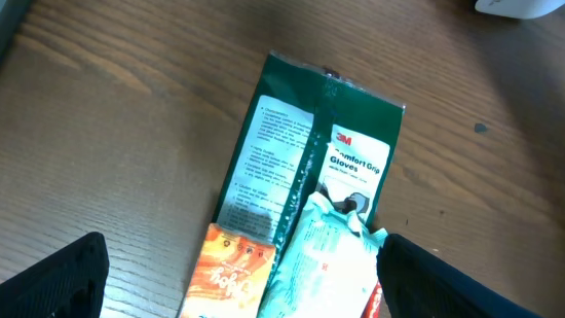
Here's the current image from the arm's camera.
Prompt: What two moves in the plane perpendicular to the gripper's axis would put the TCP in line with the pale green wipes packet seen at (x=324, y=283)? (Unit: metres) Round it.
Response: 0.06 metres to the right and 0.13 metres down

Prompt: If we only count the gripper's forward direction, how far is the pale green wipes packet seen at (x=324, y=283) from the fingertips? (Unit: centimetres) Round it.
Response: 10 centimetres

